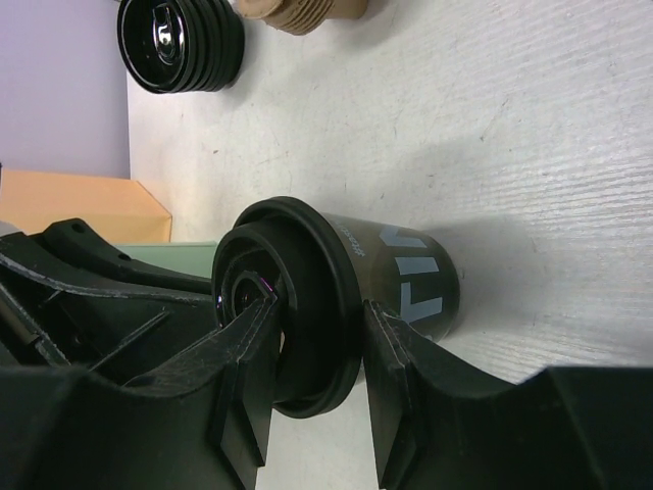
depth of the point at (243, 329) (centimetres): 10.9
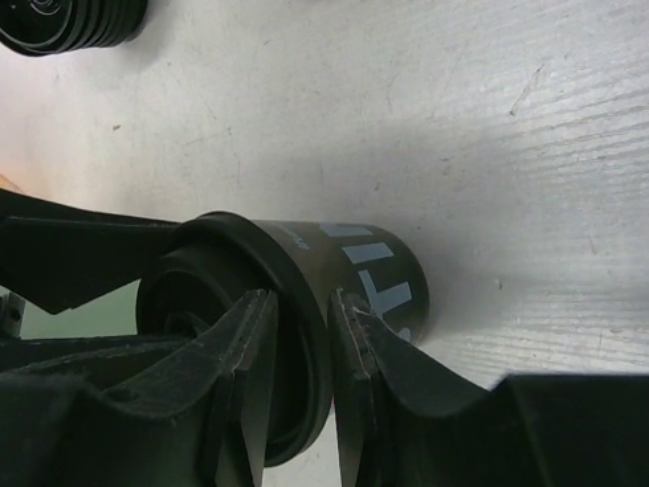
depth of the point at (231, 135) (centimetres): 31.6
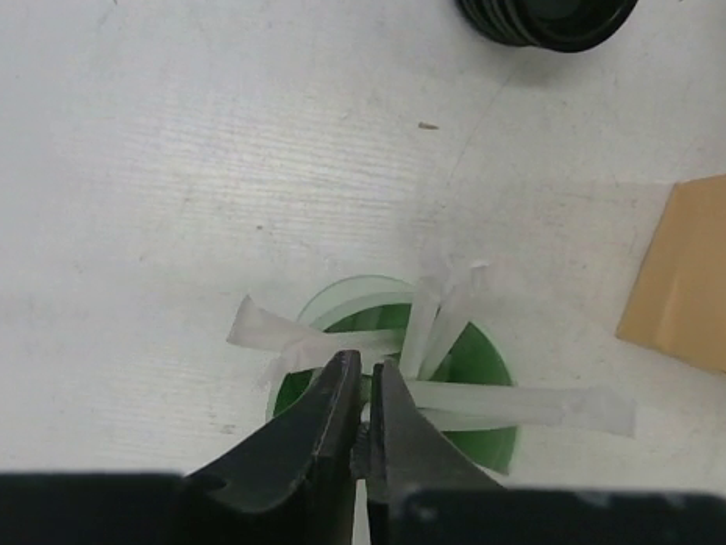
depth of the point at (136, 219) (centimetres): 38.8
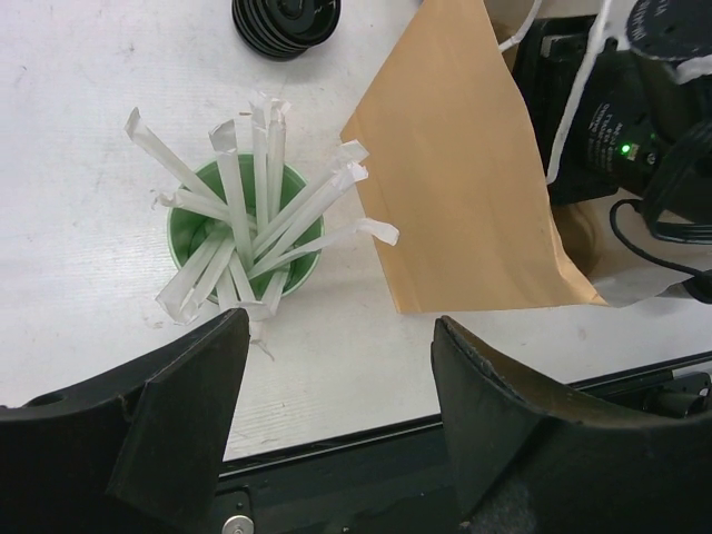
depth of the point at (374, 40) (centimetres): 51.0
